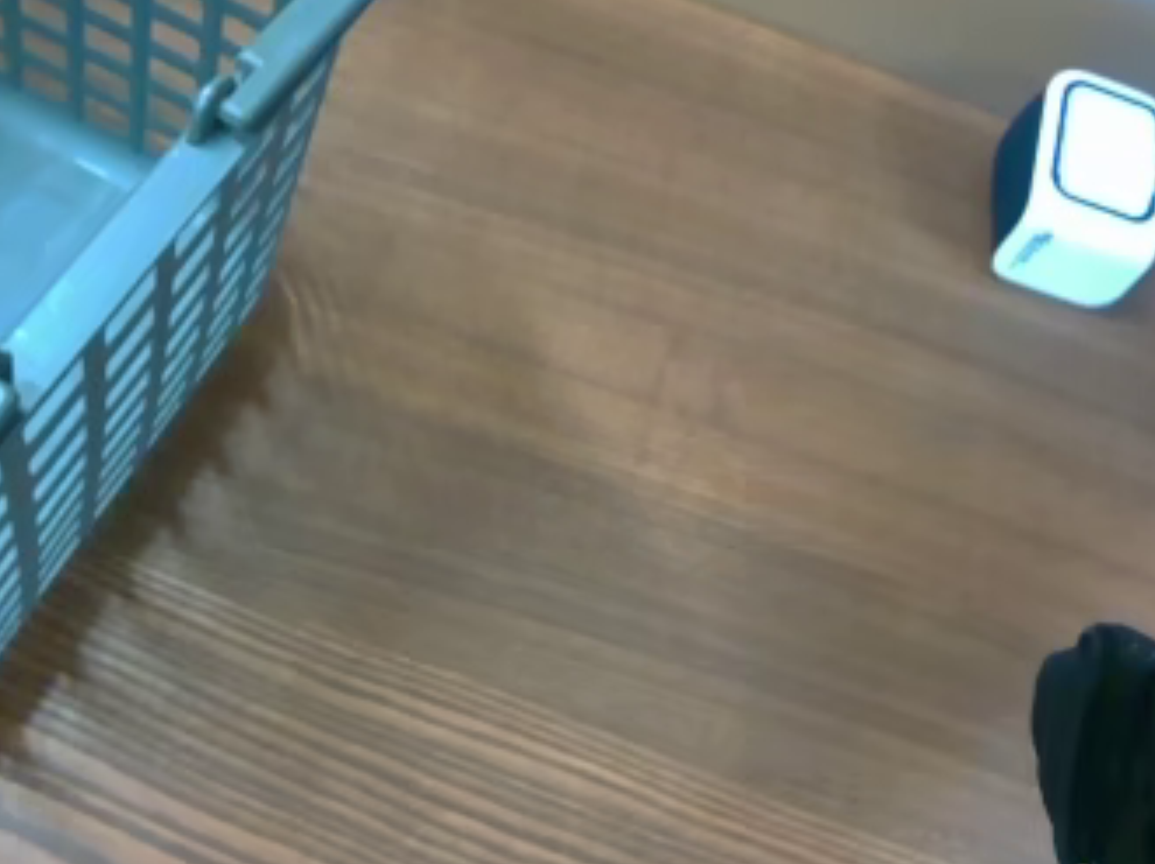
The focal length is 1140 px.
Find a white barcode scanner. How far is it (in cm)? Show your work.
Location: (1086, 148)
Endpoints: (1071, 301), (1090, 74)
Apparent span = sqrt((1090 - 1071)^2 + (301 - 74)^2) = 228 px
Actual span: about 14.4 cm
Depth = focal length * actual span / apparent span = 1140 * 14.4 / 228 = 72.0 cm
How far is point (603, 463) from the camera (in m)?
0.59
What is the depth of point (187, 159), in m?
0.29
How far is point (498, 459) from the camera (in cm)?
57.2
